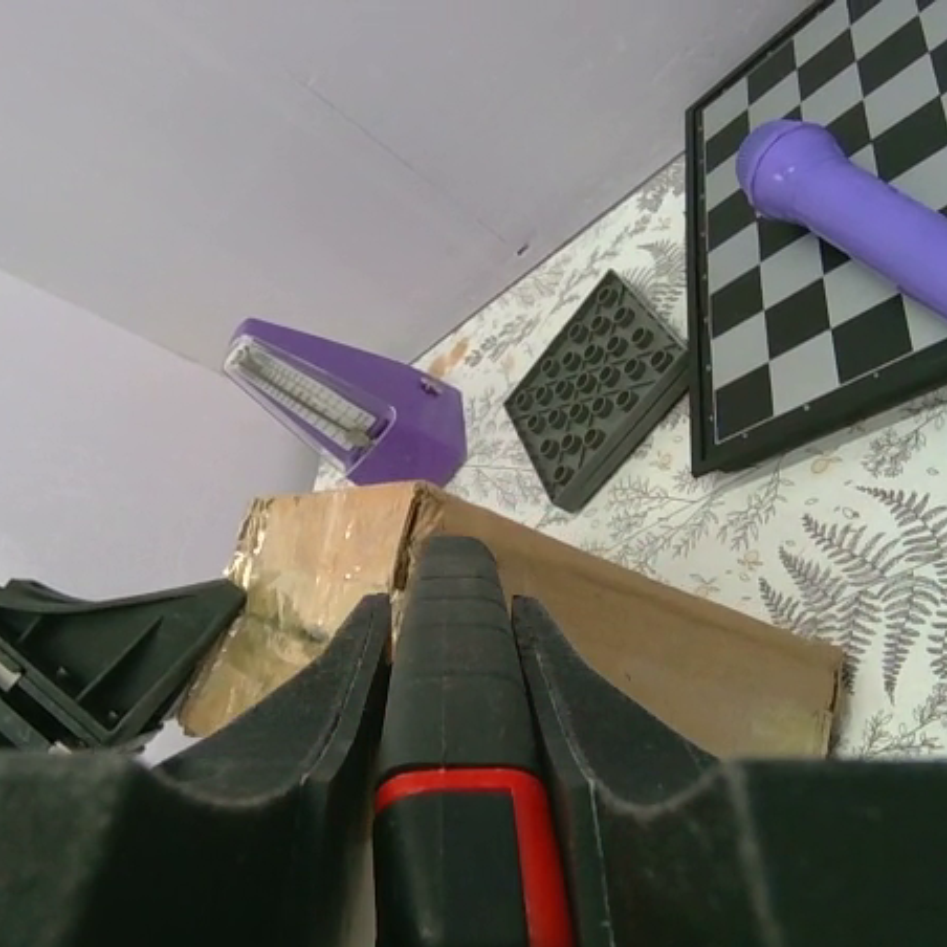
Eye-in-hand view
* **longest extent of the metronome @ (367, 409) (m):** 0.206
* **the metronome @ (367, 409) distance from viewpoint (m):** 0.684
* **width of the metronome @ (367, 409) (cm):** 9.7
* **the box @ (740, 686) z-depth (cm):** 30.7
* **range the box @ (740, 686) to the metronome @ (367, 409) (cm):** 44.5
